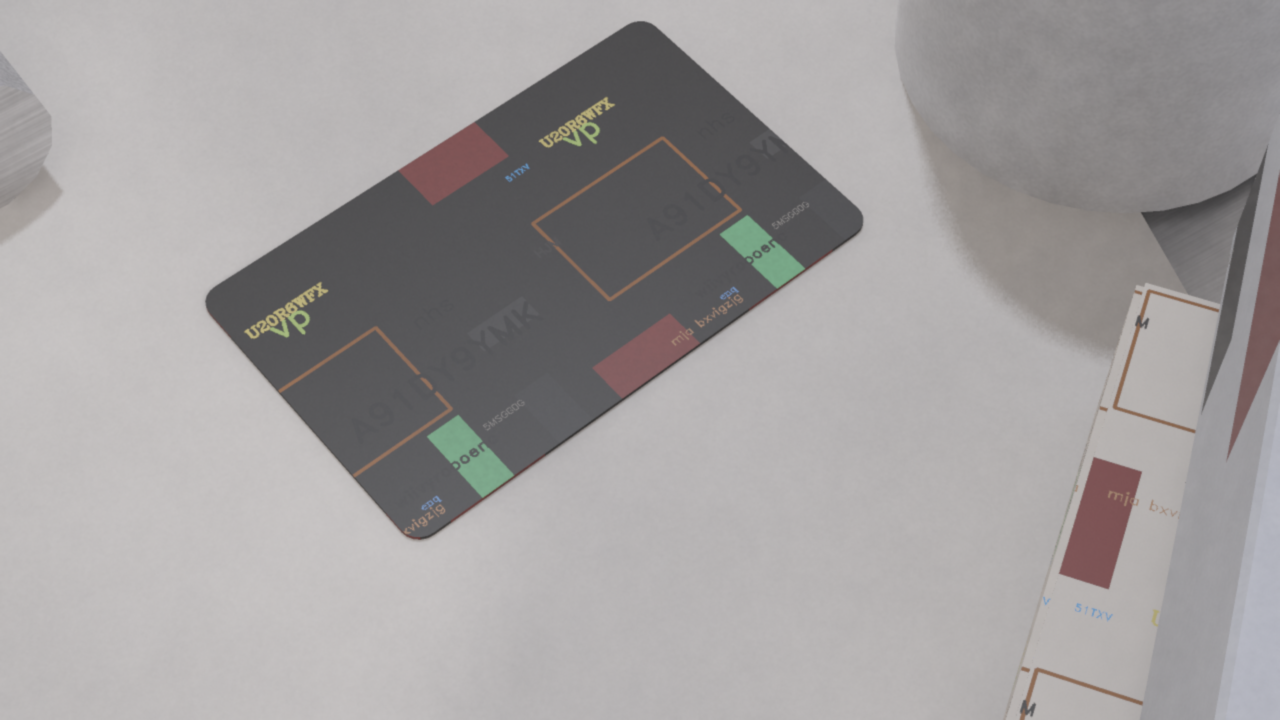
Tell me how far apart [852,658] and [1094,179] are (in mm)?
84

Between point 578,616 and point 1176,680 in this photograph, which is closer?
point 1176,680

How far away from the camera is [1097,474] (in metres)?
0.269

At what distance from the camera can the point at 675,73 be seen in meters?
0.345

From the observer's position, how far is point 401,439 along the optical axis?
12.14 inches

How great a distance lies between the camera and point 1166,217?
1.090 feet

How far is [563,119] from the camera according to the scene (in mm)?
340

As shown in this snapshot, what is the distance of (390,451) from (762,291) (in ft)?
0.196

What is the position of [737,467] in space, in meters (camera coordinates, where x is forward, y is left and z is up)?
(0.306, -0.014, -0.015)

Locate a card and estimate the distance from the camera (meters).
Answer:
[529,274], 0.324 meters

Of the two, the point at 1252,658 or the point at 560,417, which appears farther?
the point at 560,417

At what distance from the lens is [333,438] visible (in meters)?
0.308

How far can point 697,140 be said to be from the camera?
0.337 meters

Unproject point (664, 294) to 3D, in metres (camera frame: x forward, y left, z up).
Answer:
(0.322, -0.004, 0.010)

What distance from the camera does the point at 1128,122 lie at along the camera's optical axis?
312mm

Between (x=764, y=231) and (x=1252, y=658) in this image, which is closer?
(x=1252, y=658)

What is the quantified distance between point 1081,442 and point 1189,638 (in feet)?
0.293

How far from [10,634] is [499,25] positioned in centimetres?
12.5
